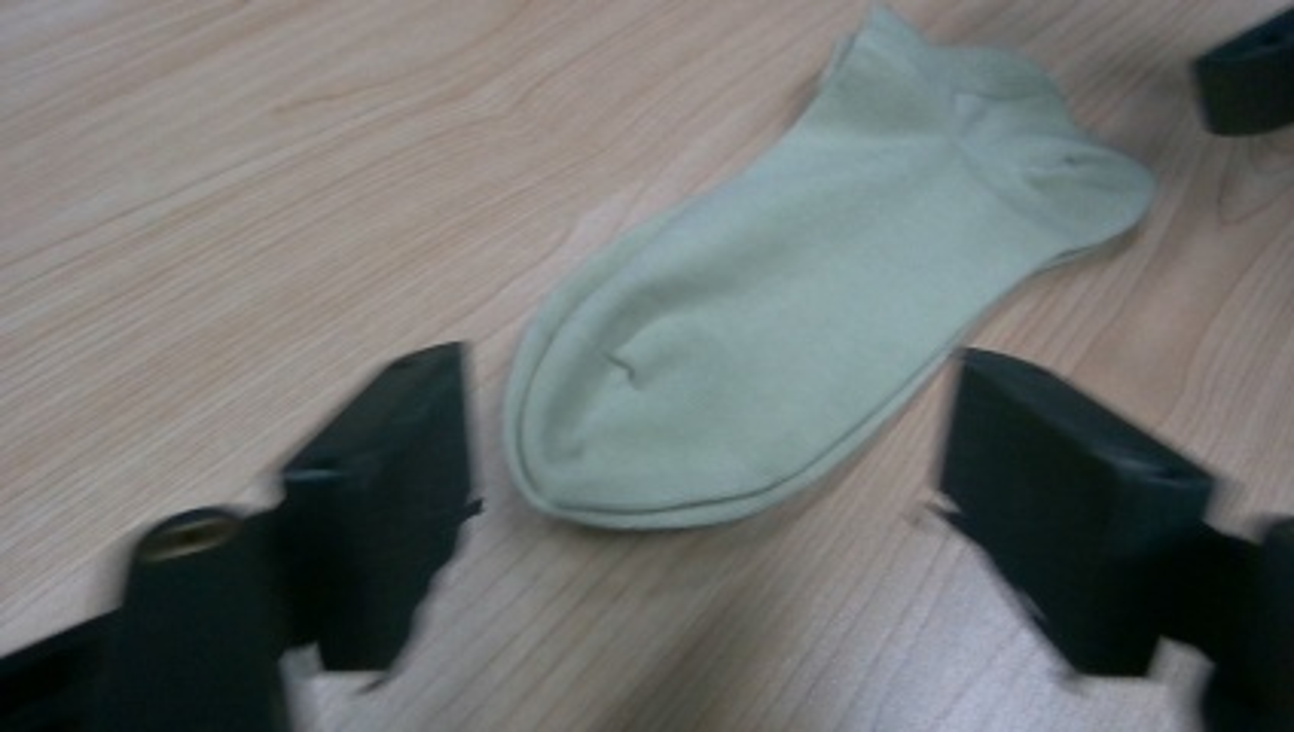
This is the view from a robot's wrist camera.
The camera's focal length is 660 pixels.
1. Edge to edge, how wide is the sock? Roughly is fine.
7 cm, roughly.
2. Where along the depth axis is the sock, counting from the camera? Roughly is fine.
Close to 16 cm.
